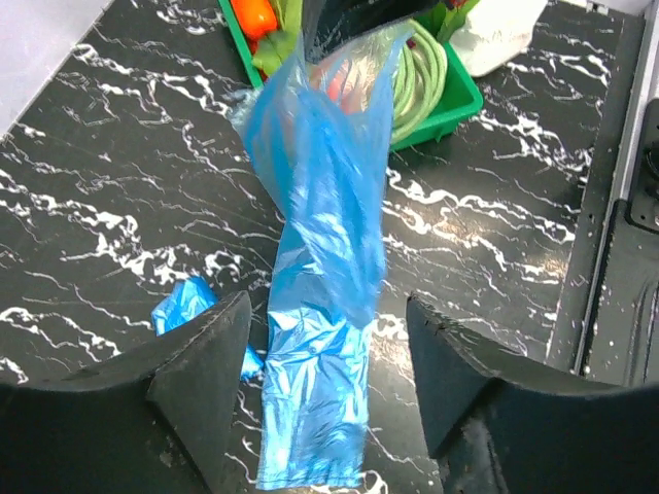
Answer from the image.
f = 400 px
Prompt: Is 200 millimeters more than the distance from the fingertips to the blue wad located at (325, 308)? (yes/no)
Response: No

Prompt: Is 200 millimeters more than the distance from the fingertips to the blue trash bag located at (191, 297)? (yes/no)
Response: No

